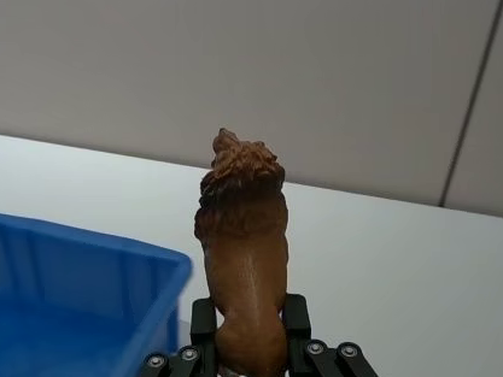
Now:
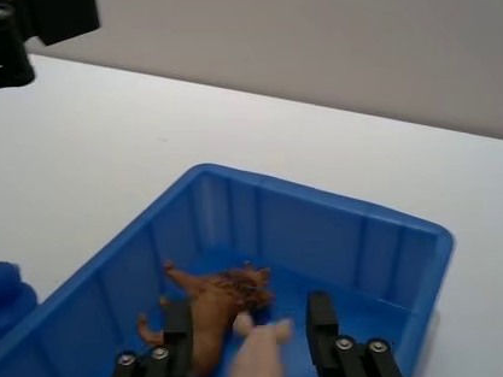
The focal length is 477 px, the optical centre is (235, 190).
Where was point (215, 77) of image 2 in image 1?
[28, 131]
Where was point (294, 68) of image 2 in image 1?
[102, 121]
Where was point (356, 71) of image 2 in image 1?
[156, 123]
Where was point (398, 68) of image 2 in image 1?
[191, 120]
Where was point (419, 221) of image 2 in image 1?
[166, 251]
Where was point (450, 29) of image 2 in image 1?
[227, 87]
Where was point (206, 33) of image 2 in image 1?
[16, 88]
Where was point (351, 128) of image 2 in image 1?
[153, 175]
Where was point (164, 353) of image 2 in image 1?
on the gripper
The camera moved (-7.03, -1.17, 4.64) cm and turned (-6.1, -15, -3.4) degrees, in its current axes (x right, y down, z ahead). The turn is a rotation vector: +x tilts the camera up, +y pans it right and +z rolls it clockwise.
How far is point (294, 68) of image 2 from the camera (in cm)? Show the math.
Same point in image 1: (102, 121)
Lens distortion: small
With the camera's turn undone = (102, 121) rotated by (6.1, 15, 3.4) degrees = (234, 67)
Shift in x = 234 - 294 = -60 px
Pixels from centre = 234 - 235 = -1 px
Depth = (focal length * move right - pixels from centre * move ahead) / shift = (477 * (-7.03) - (-1) * 4.64) / (-60) = (-3353.31 - (-4.64)) / (-60) = -3348.67 / (-60) = 55.8 cm
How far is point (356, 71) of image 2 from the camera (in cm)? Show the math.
Same point in image 1: (156, 123)
Lens distortion: small
With the camera's turn undone = (156, 123) rotated by (6.1, 15, 3.4) degrees = (287, 70)
Shift in x = 287 - 356 = -69 px
Pixels from centre = 287 - 235 = 52 px
Depth = (focal length * move right - pixels from centre * move ahead) / shift = (477 * (-7.03) - 52 * 4.64) / (-69) = (-3353.31 - 241.28) / (-69) = -3594.59 / (-69) = 52.1 cm
